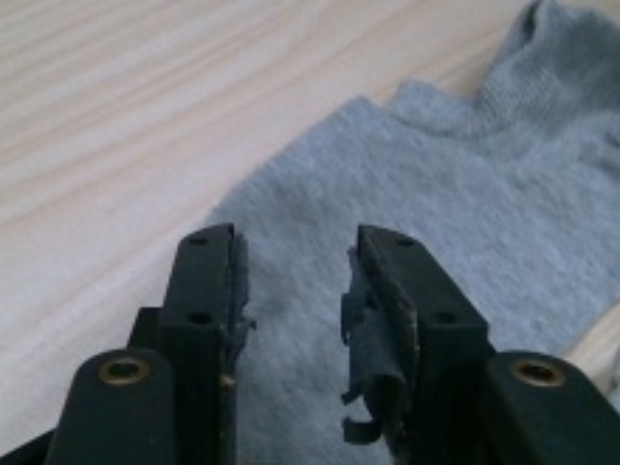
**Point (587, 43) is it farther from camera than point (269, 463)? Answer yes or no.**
yes

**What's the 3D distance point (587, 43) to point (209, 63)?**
roughly 4.1 in

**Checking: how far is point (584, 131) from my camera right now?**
roughly 7.0 in

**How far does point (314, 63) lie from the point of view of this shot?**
roughly 7.5 in

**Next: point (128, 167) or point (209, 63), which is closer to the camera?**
point (128, 167)

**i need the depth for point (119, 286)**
roughly 5.4 in

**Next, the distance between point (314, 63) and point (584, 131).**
roughly 3.1 in

